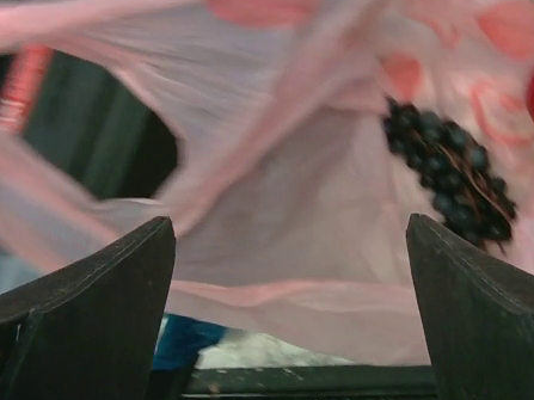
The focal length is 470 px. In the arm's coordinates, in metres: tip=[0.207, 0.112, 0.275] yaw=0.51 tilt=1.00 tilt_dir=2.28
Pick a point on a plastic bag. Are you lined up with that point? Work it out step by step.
Plastic bag: at (267, 65)
Spot straight below the gripper: (390, 216)
Error right in the picture: about -0.033 m
Error up in the picture: about 0.076 m
Picture right, in the arm's axes = (cos(yaw), sin(yaw)) = (cos(0.51), sin(0.51)) = (0.873, 0.488)
Picture up, in the arm's axes = (-sin(yaw), cos(yaw)) = (-0.488, 0.873)
Move = error right * picture right + error up * picture up = -0.033 * (0.873, 0.488) + 0.076 * (-0.488, 0.873) = (-0.066, 0.050) m
New position = tip + move = (0.207, 0.112) + (-0.066, 0.050) = (0.141, 0.162) m
Length of the move = sqrt((-0.066)^2 + 0.050^2) = 0.083 m
Lined up (within 0.02 m)? 0.083 >= 0.02, so no
